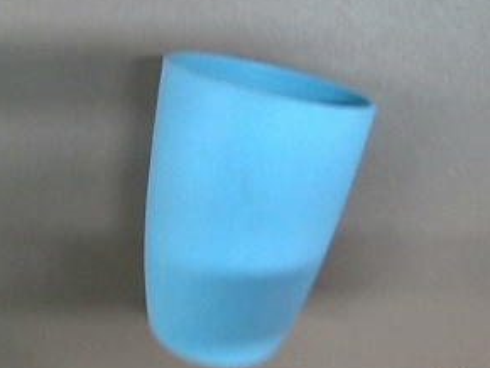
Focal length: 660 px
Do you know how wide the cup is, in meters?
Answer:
0.068 metres
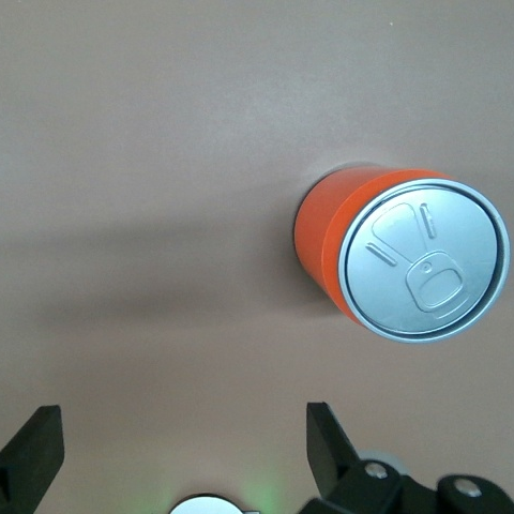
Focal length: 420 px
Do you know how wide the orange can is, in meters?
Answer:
0.162 metres
